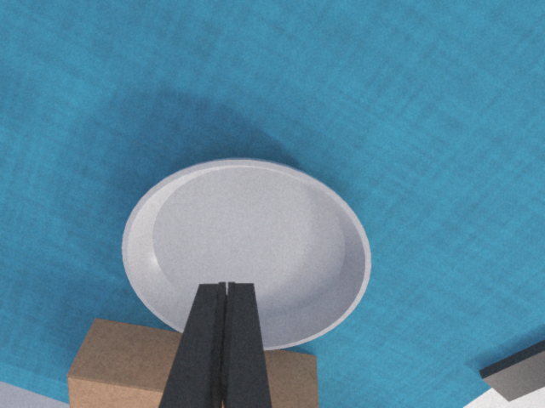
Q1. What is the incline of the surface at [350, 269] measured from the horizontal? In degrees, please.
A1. 52

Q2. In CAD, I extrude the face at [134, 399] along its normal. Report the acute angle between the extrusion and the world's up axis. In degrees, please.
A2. 0

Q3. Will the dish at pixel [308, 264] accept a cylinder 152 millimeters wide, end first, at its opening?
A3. No

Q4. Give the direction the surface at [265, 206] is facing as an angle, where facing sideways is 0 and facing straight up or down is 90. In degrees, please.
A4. 90

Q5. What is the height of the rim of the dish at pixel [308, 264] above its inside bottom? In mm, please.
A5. 11

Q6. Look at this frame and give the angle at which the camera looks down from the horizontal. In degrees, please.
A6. 57

